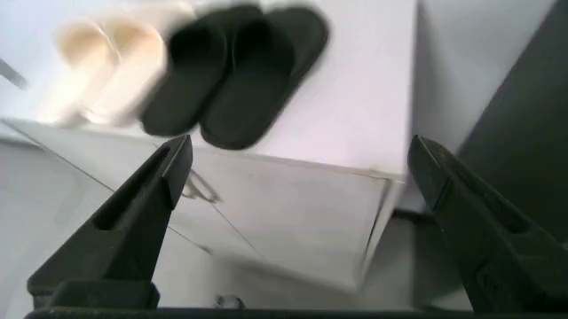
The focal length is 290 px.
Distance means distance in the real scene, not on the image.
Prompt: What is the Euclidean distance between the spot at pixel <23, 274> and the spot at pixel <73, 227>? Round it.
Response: 21 centimeters

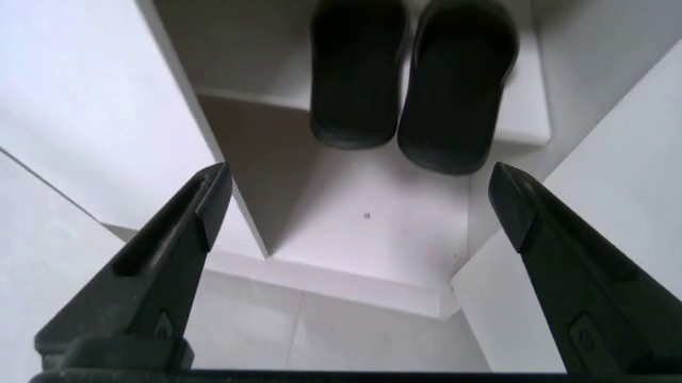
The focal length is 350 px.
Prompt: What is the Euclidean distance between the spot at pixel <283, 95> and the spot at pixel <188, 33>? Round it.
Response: 13 centimeters

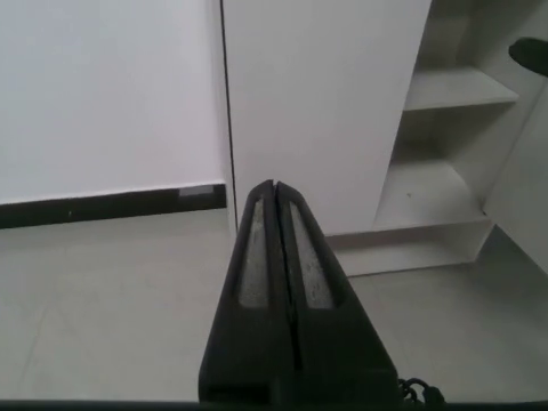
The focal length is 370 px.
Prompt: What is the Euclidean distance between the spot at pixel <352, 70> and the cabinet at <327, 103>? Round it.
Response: 4 centimeters

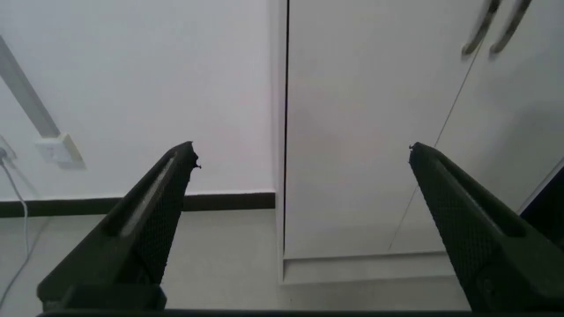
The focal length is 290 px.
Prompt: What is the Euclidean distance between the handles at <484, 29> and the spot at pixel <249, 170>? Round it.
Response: 51 centimeters

